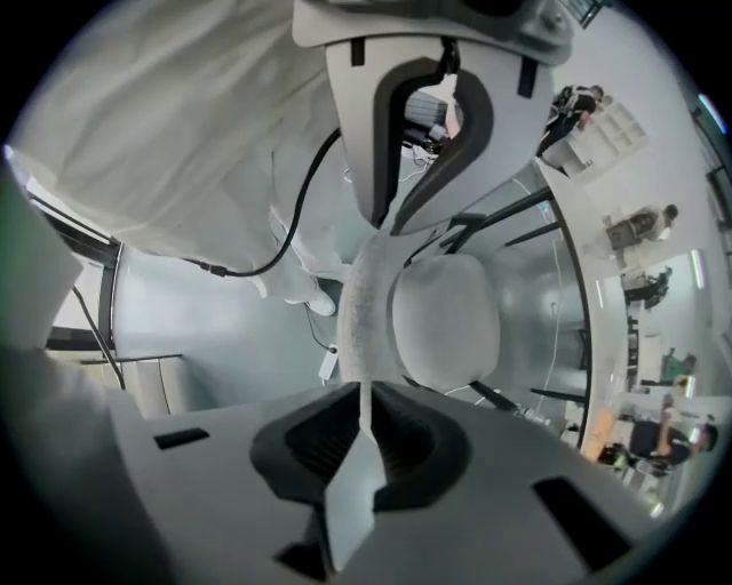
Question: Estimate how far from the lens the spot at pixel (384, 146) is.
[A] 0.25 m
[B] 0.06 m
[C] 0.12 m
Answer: B

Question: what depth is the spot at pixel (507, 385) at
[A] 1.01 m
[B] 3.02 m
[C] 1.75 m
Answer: A

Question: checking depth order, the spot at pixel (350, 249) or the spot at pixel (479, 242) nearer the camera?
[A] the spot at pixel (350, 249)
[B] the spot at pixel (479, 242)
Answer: A

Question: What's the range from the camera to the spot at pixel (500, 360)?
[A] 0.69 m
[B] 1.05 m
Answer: B

